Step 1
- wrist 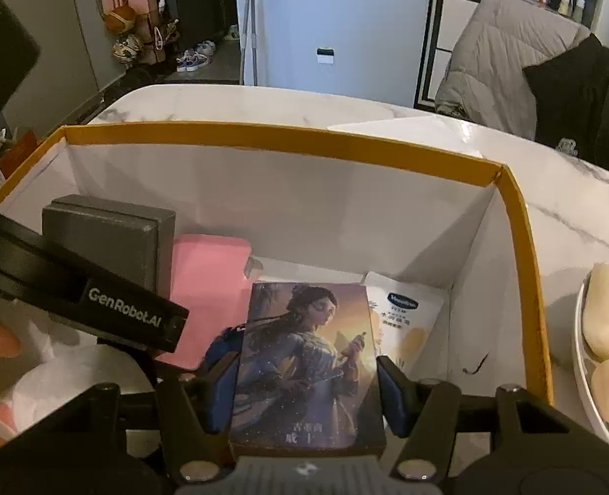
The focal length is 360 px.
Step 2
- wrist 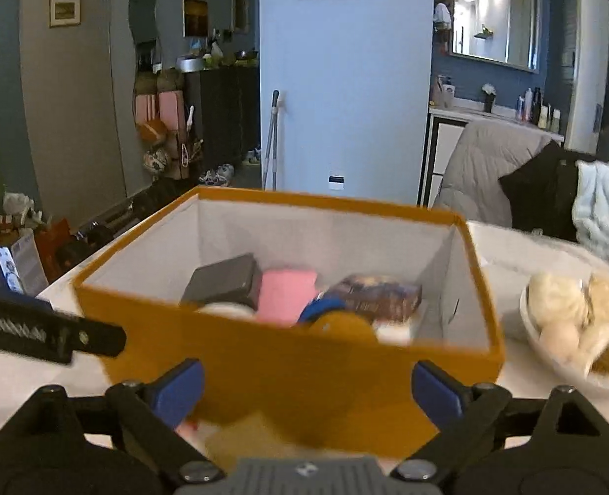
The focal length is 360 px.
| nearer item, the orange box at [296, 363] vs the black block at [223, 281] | The orange box. |
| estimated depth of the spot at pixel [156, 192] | 2.569 meters. |
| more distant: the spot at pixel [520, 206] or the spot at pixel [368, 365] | The spot at pixel [520, 206]. |
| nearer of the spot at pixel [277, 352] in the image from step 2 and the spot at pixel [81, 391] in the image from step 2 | The spot at pixel [277, 352] in the image from step 2. |
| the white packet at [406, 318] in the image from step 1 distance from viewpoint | 0.237 meters. |
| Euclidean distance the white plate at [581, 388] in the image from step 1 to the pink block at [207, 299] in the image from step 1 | 0.247 meters. |
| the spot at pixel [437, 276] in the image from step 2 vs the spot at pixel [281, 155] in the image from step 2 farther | The spot at pixel [281, 155] in the image from step 2. |
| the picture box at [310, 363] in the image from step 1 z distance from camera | 0.128 meters. |
